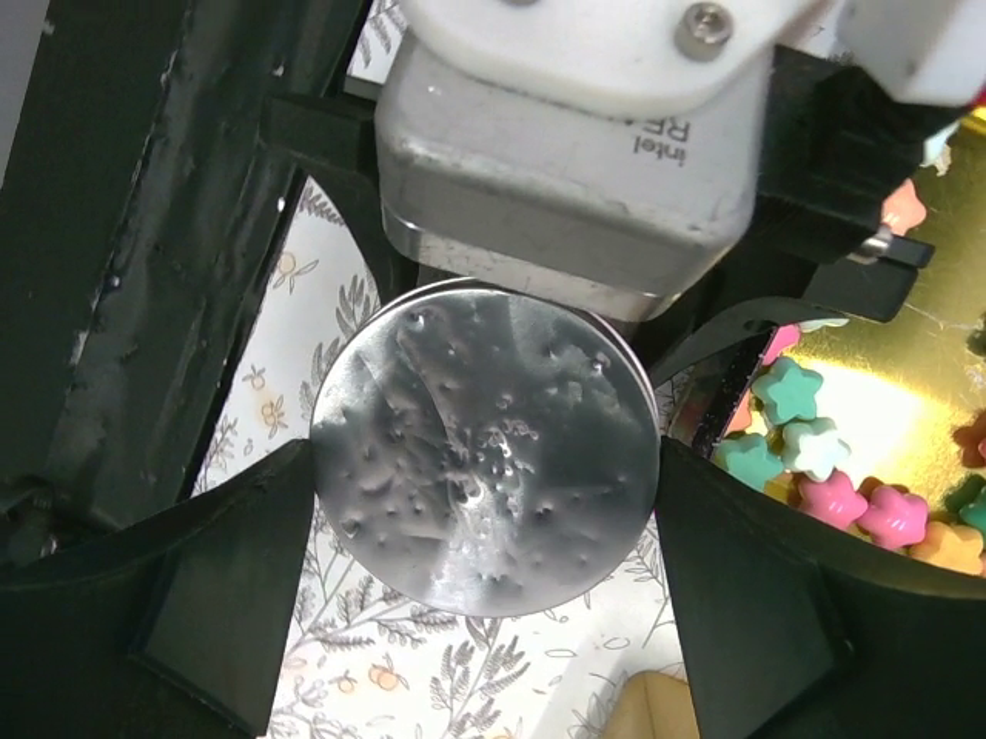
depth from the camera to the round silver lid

About 13.8cm from the camera.

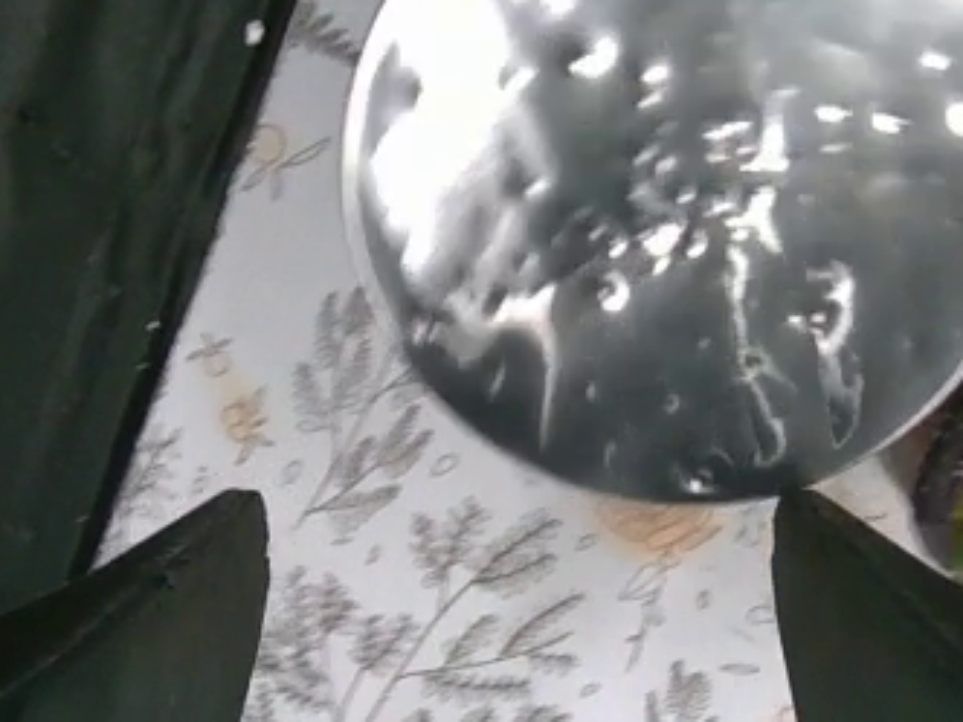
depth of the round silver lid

About 13.7cm from the camera.

